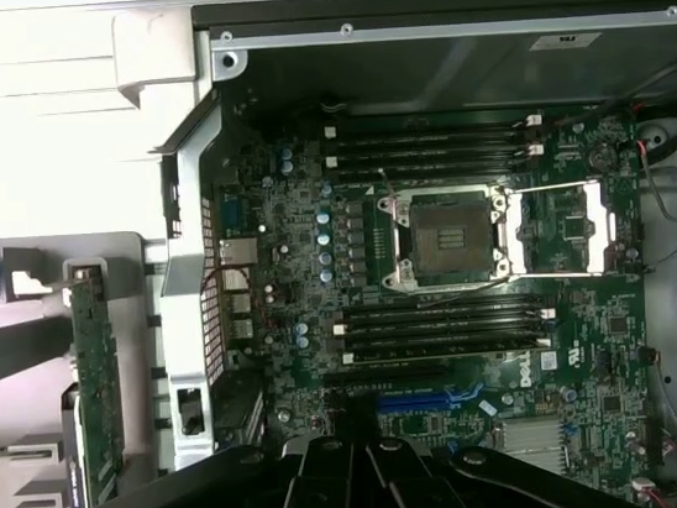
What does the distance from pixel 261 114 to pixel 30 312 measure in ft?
0.752

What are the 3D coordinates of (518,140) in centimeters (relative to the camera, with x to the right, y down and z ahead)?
(12.9, -8.2, 35.6)

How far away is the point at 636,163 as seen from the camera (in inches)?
14.45

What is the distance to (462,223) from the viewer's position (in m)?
0.357

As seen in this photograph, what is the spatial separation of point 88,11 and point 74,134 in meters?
0.093

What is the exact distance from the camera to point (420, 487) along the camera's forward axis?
88 millimetres

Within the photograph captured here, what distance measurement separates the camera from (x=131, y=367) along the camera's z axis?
1.188 feet

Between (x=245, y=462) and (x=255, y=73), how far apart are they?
0.193 meters

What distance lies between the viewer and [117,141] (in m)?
0.366

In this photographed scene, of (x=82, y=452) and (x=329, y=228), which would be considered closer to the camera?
(x=82, y=452)

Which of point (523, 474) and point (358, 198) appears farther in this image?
point (358, 198)

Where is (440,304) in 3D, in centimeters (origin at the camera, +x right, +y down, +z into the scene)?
(7.4, 3.7, 35.7)

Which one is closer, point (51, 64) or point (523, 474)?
point (523, 474)

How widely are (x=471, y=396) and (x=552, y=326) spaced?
79 mm

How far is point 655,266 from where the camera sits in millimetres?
376

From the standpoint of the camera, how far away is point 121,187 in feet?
1.201

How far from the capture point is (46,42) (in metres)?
0.364
